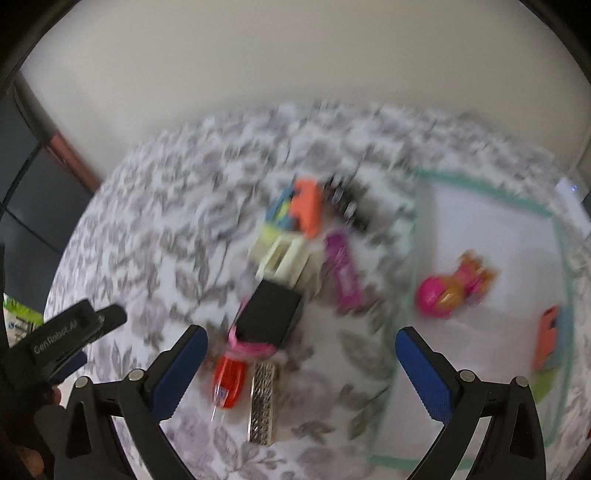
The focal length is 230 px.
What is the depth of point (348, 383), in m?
0.174
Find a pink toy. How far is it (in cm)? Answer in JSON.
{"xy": [337, 250], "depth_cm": 22.2}
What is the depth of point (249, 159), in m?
0.336
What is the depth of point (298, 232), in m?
0.251
